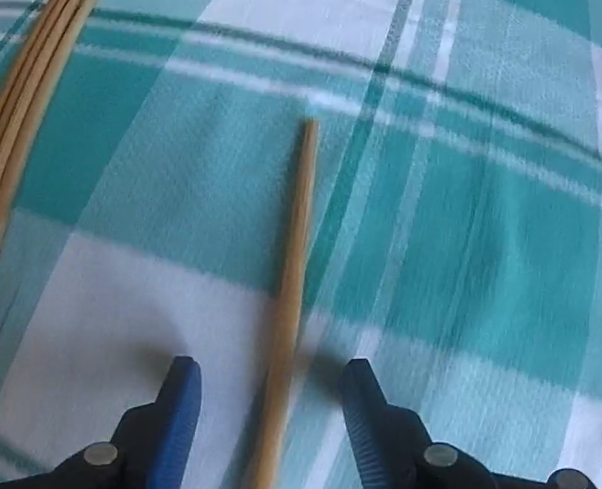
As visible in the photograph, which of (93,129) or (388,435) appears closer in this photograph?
(388,435)

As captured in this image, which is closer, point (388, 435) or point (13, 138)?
point (388, 435)

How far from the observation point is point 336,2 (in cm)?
17.7

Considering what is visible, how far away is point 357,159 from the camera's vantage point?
151mm

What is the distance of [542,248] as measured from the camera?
14.3cm

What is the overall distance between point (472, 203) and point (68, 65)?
169 millimetres

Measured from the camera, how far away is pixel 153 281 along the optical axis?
0.440ft

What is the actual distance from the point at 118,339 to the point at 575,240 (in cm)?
16.1

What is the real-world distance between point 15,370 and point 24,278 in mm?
32

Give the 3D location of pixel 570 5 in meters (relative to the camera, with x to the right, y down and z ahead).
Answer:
(0.151, -0.131, 0.191)

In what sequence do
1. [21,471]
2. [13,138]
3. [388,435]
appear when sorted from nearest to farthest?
[388,435], [21,471], [13,138]

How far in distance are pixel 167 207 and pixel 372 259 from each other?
0.068 m

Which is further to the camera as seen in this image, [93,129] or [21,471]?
[93,129]

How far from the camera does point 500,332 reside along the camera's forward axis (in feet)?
0.435

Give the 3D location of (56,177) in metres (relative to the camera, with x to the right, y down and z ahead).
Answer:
(-0.088, -0.024, 0.144)

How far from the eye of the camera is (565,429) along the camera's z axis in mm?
122

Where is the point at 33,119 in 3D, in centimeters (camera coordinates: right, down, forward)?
(-10.4, -4.9, 14.9)

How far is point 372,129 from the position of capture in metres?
0.155

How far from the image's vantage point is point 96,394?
121 millimetres

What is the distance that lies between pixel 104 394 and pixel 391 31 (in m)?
0.174

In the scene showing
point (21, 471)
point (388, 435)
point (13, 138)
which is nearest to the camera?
point (388, 435)

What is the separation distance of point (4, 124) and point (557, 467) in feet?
0.783

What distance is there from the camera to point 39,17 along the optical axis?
0.556 ft
